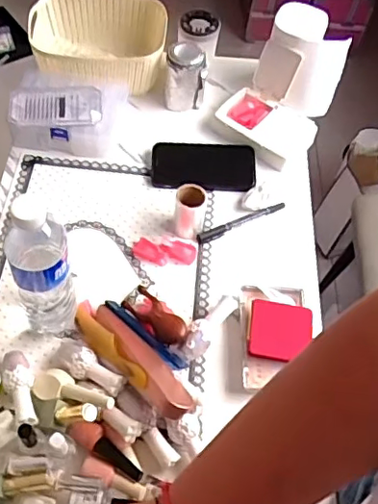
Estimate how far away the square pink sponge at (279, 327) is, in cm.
66.7
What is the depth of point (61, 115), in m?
0.817
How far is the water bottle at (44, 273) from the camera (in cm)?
61.0
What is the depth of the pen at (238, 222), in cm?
78.3
